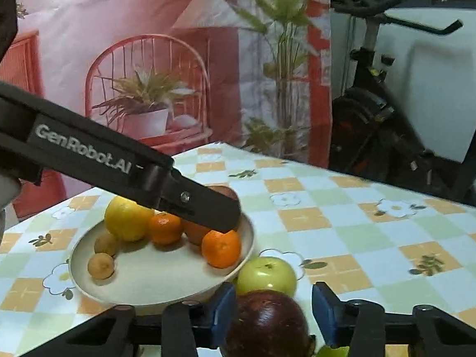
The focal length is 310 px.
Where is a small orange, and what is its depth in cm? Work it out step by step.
Position in the image: (222, 249)
Endpoints: (201, 249), (240, 249)
Span in the image = 240 − 201 = 39 px
True span ≈ 3.6 cm
Distance = focal length × true span ÷ span in the image = 310 × 3.6 ÷ 39 = 28.6 cm
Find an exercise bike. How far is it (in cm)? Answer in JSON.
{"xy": [375, 142], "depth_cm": 113.4}
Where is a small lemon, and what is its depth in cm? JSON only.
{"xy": [125, 219], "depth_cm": 29.7}
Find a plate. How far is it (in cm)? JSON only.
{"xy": [153, 277], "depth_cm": 27.1}
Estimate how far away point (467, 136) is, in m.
1.028
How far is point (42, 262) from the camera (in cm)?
29.2
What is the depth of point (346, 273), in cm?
28.0
